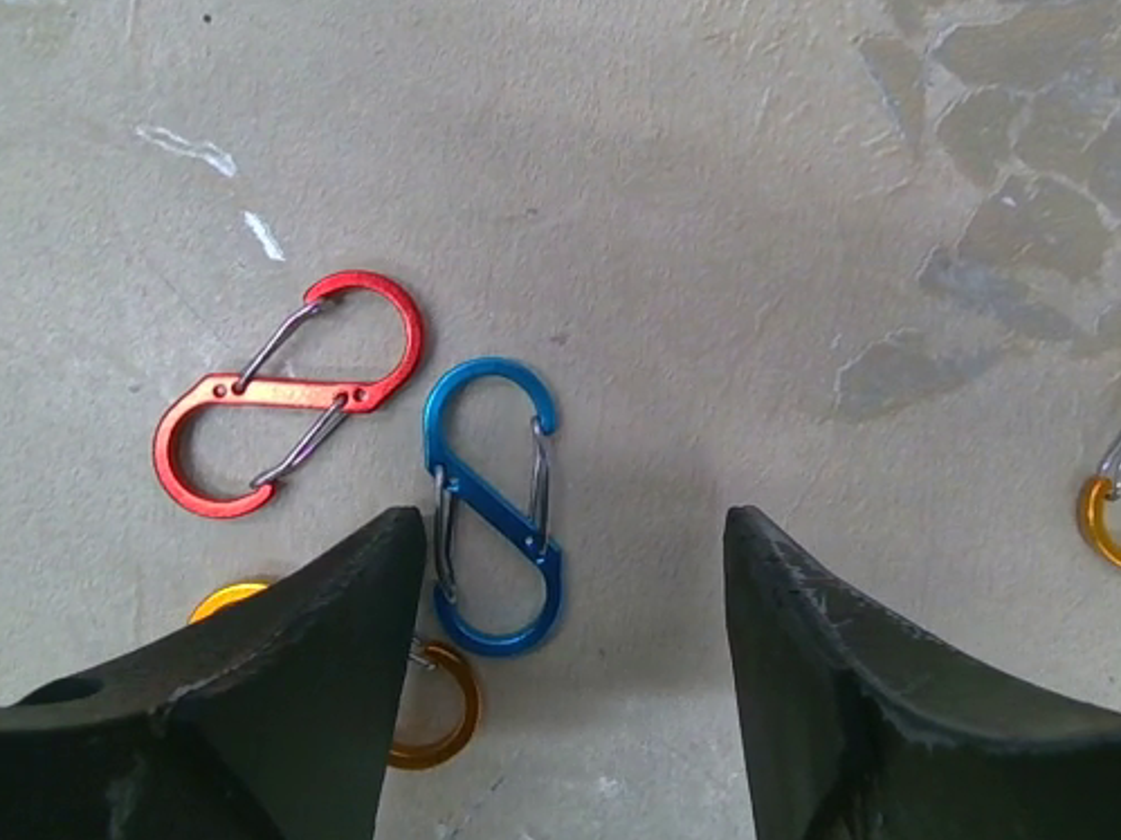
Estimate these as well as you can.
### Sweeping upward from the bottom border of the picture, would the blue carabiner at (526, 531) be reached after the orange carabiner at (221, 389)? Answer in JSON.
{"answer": "no"}

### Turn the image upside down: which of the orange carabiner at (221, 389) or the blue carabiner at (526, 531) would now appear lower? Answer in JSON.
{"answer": "the orange carabiner"}

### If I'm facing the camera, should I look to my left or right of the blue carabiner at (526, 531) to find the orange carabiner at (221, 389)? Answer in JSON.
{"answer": "right"}

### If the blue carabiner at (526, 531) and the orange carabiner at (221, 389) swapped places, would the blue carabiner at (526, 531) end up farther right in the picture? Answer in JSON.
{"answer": "no"}

